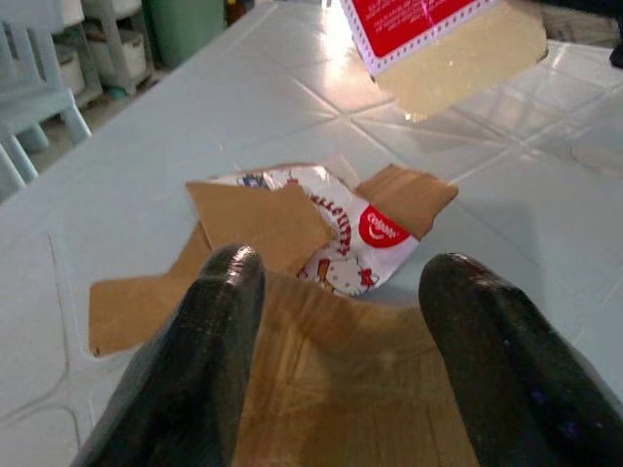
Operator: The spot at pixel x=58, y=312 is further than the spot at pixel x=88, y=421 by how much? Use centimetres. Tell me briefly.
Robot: It's 3 cm farther away.
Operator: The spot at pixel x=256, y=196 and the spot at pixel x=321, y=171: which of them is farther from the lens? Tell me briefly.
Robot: Looks like the spot at pixel x=321, y=171.
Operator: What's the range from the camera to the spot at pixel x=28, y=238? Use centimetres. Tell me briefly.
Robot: Roughly 19 cm from the viewpoint.
